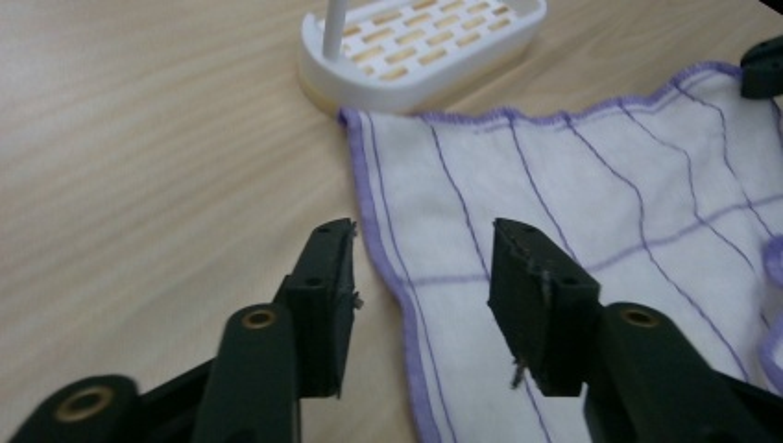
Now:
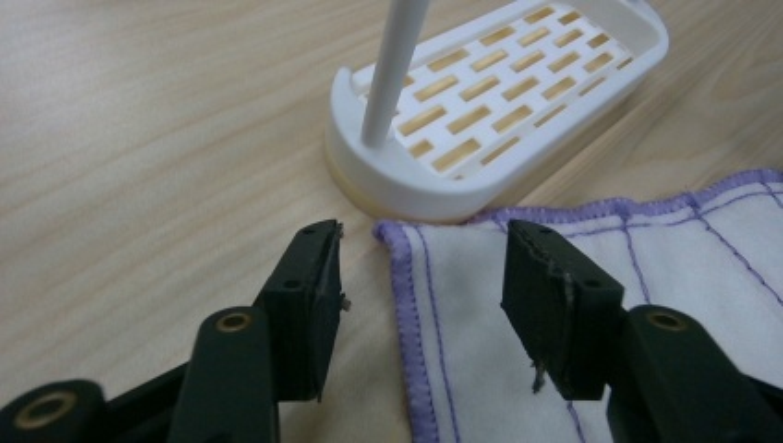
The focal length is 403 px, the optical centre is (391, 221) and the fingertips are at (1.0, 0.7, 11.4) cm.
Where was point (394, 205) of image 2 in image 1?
[346, 101]
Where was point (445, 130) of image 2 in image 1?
[384, 61]
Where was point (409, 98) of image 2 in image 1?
[357, 40]
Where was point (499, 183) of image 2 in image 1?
[419, 86]
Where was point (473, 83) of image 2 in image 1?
[405, 34]
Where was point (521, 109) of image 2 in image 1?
[440, 52]
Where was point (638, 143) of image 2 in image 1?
[529, 81]
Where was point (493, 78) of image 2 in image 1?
[420, 31]
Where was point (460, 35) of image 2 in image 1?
[397, 2]
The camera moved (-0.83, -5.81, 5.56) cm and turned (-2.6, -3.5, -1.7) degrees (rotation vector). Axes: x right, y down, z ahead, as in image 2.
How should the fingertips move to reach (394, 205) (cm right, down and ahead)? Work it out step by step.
Match in image 1: (346, 101)
Lens distortion: small
Without the rotation = (346, 101) rotated by (2.6, 3.5, 1.7) degrees = (374, 80)
Shift in y = 80 − 205 = -125 px
Pixels from centre = 80 − 221 = -141 px
Depth = (focal length × move down − pixels from centre × move ahead) ÷ shift = (403 × (-5.81) − (-141) × 5.56) ÷ (-125) = (-2341.43 − (-783.96)) ÷ (-125) = -1557.47 ÷ (-125) = 12.5 cm
Right of the camera = (x − centre x) × depth ÷ focal length = (394 − 391) × 12.5 ÷ 403 = 0.1 cm
Down from the camera = (y − centre y) × depth ÷ focal length = (205 − 221) × 12.5 ÷ 403 = -0.5 cm
Offset = (right, down, depth) − fingertips = (0.1, -0.5, 12.5) − (1.0, 0.7, 11.4) = (-0.9, -1.2, 1.1) cm
Is that point where the fingertips would close? maybe
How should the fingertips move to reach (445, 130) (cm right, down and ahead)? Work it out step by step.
Match in image 1: (384, 61)
Lens distortion: small
Without the rotation = (384, 61) rotated by (2.6, 3.5, 1.7) degrees = (414, 39)
Shift in y = 39 − 130 = -91 px
Pixels from centre = 39 − 221 = -182 px
Depth = (focal length × move down − pixels from centre × move ahead) ÷ shift = (403 × (-5.81) − (-182) × 5.56) ÷ (-91) = (-2341.43 − (-1011.92)) ÷ (-91) = -1329.51 ÷ (-91) = 14.6 cm
Right of the camera = (x − centre x) × depth ÷ focal length = (445 − 391) × 14.6 ÷ 403 = 2.0 cm
Down from the camera = (y − centre y) × depth ÷ focal length = (130 − 221) × 14.6 ÷ 403 = -3.3 cm
Offset = (right, down, depth) − fingertips = (2.0, -3.3, 14.6) − (1.0, 0.7, 11.4) = (1.0, -4.0, 3.2) cm
Is that point where the fingertips would close? no
